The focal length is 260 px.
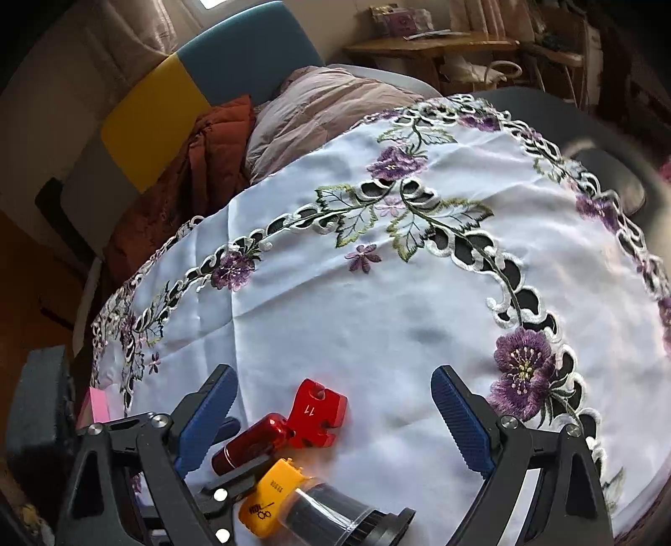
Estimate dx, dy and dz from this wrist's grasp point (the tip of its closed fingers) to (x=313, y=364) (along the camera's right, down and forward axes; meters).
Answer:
(-0.016, 0.014, 0.049)

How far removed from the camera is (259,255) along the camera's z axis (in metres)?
0.25

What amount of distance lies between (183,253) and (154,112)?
24.43 inches

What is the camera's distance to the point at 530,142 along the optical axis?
0.19 metres

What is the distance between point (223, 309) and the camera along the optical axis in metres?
0.23

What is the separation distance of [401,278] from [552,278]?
0.12 metres

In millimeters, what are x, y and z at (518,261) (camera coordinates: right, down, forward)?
(135, -24, 153)

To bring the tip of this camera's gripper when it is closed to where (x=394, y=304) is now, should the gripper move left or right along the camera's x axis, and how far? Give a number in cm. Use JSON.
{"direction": "right", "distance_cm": 4.2}

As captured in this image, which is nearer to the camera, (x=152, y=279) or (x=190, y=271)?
(x=190, y=271)

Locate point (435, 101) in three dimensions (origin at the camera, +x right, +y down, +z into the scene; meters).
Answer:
(0.153, -0.290, 0.286)

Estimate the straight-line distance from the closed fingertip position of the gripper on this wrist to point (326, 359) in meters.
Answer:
0.05

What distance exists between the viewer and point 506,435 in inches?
2.31

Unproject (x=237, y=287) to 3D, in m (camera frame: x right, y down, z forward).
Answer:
(-0.093, -0.006, 0.240)

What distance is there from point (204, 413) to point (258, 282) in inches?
6.64

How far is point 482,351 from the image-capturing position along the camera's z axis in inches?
5.47

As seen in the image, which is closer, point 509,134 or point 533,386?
point 533,386

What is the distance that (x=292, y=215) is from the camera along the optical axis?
25.9cm

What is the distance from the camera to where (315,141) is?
1.212 feet

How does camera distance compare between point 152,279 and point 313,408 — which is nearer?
point 313,408

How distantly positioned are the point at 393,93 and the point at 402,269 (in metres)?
0.37

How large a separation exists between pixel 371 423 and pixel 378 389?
0.02 metres

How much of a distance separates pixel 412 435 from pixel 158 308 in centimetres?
32.1

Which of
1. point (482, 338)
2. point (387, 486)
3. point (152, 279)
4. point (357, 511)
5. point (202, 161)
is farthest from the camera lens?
point (202, 161)

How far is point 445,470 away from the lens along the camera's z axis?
0.372 ft

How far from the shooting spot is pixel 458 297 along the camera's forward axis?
0.530ft

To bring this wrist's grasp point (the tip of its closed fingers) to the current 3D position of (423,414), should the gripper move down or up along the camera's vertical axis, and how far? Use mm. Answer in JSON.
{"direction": "down", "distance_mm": 35}

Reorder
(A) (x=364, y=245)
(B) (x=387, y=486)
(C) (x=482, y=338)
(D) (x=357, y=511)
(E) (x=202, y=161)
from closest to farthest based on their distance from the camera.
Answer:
1. (D) (x=357, y=511)
2. (B) (x=387, y=486)
3. (C) (x=482, y=338)
4. (A) (x=364, y=245)
5. (E) (x=202, y=161)
